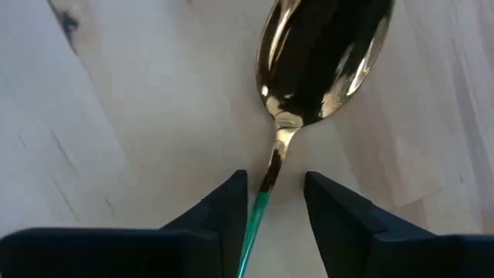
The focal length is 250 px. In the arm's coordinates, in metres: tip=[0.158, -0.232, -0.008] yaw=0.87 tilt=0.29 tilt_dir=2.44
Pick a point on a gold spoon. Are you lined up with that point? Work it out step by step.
Gold spoon: pixel (320, 57)
Going straight down, the gripper lands at: (272, 185)
Gap right in the image ≈ 0.016 m
Gap up in the image ≈ 0.050 m
Image right, in the arm's axes = (cos(yaw), sin(yaw)) = (cos(0.87), sin(0.87)) = (0.645, 0.764)
Image up, in the arm's axes = (-sin(yaw), cos(yaw)) = (-0.764, 0.645)
Move = gap right * image right + gap up * image up = 0.016 * (0.645, 0.764) + 0.050 * (-0.764, 0.645) = (-0.028, 0.044) m
Target = tip + move = (0.158, -0.232) + (-0.028, 0.044) = (0.130, -0.188) m
Length of the move = sqrt((-0.028)^2 + 0.044^2) = 0.052 m
Lined up (within 0.02 m)? 0.052 >= 0.02, so no
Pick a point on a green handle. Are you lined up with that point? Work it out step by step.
Green handle: pixel (254, 225)
Going straight down, the gripper lands at: (272, 185)
Gap right in the image ≈ -0.008 m
Gap up in the image ≈ -0.017 m
Image right, in the arm's axes = (cos(yaw), sin(yaw)) = (cos(0.87), sin(0.87)) = (0.645, 0.764)
Image up, in the arm's axes = (-sin(yaw), cos(yaw)) = (-0.764, 0.645)
Move = gap right * image right + gap up * image up = -0.008 * (0.645, 0.764) + (-0.017) * (-0.764, 0.645) = (0.008, -0.017) m
Target = tip + move = (0.158, -0.232) + (0.008, -0.017) = (0.166, -0.249) m
Length of the move = sqrt(0.008^2 + (-0.017)^2) = 0.019 m
Lined up (within 0.02 m)? 0.019 < 0.02, so yes
